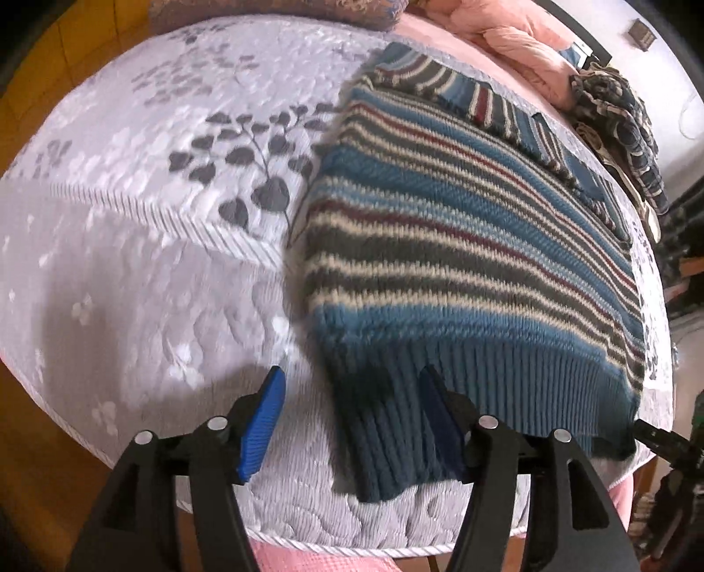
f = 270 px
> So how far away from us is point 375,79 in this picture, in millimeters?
221 mm
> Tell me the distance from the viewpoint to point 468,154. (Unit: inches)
8.5 in
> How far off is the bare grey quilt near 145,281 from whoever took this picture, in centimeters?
12.3 cm
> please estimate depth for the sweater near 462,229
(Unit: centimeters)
17.9 cm
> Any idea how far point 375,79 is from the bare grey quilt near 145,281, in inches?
11.3 in
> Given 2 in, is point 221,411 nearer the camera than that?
no
